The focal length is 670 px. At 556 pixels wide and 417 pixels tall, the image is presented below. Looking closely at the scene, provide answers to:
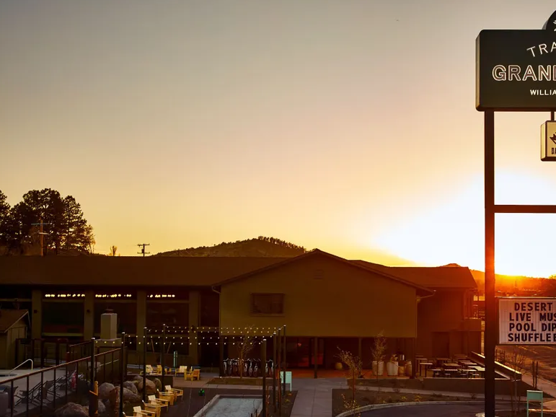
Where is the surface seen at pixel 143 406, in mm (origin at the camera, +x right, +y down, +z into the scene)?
(-5534, 8141, 27704)

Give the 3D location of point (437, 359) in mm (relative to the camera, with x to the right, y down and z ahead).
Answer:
(10489, 9947, 43753)

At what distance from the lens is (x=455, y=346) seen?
159 feet

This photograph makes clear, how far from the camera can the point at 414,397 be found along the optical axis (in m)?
32.7

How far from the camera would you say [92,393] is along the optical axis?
20138mm

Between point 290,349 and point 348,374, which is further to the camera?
point 290,349

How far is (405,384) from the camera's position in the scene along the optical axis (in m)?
36.1

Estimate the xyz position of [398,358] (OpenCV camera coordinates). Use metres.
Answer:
(7.46, 9.31, 41.23)

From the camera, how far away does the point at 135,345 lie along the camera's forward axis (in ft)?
148

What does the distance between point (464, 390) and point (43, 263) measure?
3093 centimetres

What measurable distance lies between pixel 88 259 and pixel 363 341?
70.6ft

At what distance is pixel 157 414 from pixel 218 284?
15002 mm

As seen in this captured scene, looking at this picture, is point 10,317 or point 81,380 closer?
point 81,380

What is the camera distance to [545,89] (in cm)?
1761

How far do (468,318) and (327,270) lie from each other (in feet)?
45.1

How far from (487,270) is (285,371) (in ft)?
59.8

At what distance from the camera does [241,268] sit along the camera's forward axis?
48.9 m

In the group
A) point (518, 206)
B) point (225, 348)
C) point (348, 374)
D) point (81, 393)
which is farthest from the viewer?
point (225, 348)

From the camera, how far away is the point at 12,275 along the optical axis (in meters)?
46.9

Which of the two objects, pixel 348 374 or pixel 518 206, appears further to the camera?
pixel 348 374

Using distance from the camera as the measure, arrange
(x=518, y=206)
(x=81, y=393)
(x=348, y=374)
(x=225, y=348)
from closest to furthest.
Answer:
(x=518, y=206)
(x=81, y=393)
(x=348, y=374)
(x=225, y=348)

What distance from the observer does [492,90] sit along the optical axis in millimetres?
17597

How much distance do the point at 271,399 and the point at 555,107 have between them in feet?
61.7
